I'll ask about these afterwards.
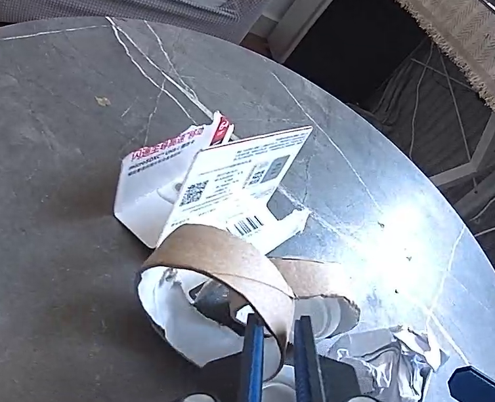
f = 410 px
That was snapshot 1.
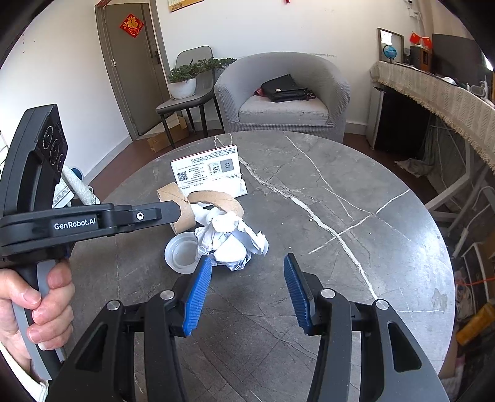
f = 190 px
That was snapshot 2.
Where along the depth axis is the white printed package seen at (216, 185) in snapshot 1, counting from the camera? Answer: From where the picture was taken, the white printed package seen at (216, 185) in snapshot 1 is about 153mm away.
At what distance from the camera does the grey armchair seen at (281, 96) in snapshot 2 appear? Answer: The depth at the grey armchair seen at (281, 96) in snapshot 2 is 948mm.
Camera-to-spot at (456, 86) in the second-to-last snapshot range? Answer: The distance between the lens and the spot at (456, 86) in the second-to-last snapshot is 1347mm.
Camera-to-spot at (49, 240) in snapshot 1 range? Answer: In camera coordinates, the spot at (49, 240) in snapshot 1 has a depth of 137mm.
